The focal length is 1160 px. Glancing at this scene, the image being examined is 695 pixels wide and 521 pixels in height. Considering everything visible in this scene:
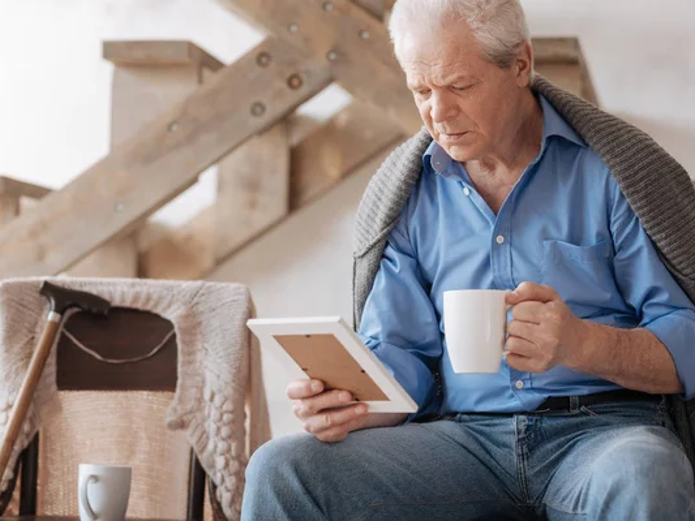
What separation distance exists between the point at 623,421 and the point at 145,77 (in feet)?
6.36

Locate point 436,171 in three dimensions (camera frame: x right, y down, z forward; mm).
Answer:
(135, -136, 1770)

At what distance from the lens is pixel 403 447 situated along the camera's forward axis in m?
1.53

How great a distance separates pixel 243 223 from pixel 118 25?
79 cm

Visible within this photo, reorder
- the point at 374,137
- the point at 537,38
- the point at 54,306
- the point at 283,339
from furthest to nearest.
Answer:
the point at 374,137 > the point at 537,38 > the point at 54,306 > the point at 283,339

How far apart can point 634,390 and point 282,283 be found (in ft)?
5.73

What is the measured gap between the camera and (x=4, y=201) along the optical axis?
10.2ft

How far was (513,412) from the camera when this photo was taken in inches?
63.8

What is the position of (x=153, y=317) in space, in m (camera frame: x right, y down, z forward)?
(-0.38, 0.11, 2.28)

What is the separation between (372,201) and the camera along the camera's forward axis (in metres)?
1.80

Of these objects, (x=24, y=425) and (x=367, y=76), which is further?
(x=367, y=76)

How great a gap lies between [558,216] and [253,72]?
4.70ft

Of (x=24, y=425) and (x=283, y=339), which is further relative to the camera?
(x=24, y=425)

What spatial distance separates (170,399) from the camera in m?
2.32

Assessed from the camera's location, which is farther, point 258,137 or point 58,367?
point 258,137

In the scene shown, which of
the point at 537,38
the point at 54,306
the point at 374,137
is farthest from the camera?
the point at 374,137

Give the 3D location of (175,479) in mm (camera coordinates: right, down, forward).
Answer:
(-346, 441, 2335)

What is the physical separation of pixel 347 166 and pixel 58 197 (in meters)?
0.78

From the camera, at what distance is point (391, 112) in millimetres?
2829

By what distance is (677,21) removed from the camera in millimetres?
3109

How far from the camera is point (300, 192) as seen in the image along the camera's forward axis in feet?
10.5

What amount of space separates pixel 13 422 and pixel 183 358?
1.09ft

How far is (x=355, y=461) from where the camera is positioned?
1.49 meters
